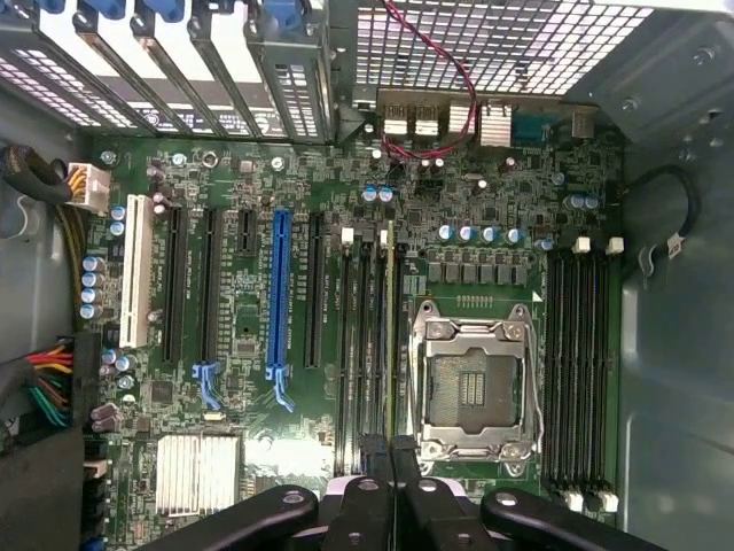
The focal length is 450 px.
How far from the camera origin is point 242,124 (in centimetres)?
24.6

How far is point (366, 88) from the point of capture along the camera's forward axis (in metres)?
0.24

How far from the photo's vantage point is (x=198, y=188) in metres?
0.27

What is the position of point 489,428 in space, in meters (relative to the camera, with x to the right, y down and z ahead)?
(0.072, 0.087, 0.265)

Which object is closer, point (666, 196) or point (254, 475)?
point (666, 196)

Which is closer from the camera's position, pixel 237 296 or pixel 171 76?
pixel 171 76

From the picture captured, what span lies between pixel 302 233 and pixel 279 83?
0.312 ft

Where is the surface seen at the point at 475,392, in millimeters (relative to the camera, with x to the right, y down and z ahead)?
(65, 66, 268)

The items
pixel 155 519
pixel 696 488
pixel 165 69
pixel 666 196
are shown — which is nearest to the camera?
pixel 165 69

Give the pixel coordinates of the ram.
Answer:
[391,334]

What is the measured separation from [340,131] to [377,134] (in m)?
0.02

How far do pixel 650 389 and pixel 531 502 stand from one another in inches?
7.98

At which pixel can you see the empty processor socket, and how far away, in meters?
[476, 383], 0.268 meters

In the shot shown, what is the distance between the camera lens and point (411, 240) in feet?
0.89

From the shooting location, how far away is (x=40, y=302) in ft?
0.78

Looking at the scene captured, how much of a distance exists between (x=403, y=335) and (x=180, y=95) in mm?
172

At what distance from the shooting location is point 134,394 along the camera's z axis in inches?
10.36

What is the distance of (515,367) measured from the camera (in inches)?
10.59

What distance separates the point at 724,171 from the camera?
0.672ft
